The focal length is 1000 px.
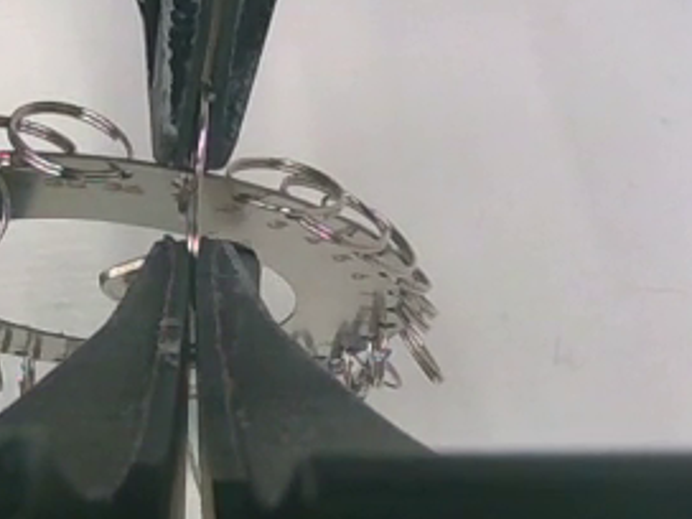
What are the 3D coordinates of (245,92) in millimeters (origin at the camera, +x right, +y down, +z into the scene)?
(-17, -27, 161)

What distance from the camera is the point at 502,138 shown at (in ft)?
1.386

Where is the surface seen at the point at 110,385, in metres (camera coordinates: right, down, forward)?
(-0.022, 0.012, 0.091)

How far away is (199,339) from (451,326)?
28.9 cm

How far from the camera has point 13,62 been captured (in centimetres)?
39.1

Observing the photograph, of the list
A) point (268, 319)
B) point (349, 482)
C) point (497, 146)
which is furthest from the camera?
point (497, 146)

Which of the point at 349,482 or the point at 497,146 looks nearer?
the point at 349,482

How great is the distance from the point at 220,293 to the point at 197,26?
51mm

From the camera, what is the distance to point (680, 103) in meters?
0.445

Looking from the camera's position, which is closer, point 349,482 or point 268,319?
point 349,482

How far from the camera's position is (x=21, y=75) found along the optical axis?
38.9 centimetres

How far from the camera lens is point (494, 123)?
42.4cm

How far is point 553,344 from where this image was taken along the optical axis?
15.50 inches

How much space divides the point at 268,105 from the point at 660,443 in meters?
0.195

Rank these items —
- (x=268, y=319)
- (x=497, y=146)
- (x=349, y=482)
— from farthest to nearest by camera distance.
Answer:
(x=497, y=146), (x=268, y=319), (x=349, y=482)

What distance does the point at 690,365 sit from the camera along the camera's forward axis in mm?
402

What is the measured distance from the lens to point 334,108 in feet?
1.353

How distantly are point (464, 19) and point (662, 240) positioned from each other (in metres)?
0.124

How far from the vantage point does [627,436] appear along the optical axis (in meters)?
0.387

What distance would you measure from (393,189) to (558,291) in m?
0.074

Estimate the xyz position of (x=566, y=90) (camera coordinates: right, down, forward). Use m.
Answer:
(0.093, -0.073, 0.437)
